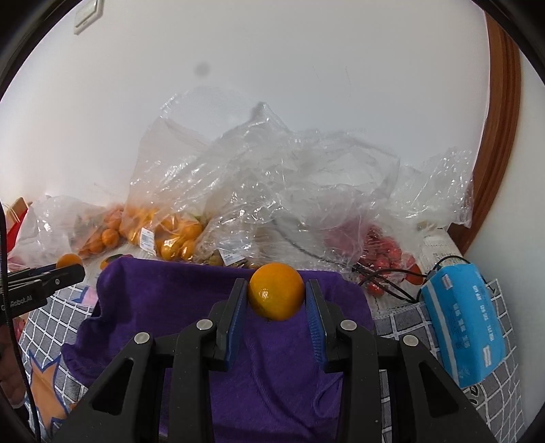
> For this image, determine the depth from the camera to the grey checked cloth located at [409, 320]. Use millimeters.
198
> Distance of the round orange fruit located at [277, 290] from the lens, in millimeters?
107
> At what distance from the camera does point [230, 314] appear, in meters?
0.080
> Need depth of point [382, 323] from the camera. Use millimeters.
208
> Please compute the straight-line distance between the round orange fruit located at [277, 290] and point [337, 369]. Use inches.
2.1
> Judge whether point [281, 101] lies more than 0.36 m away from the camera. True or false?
False.
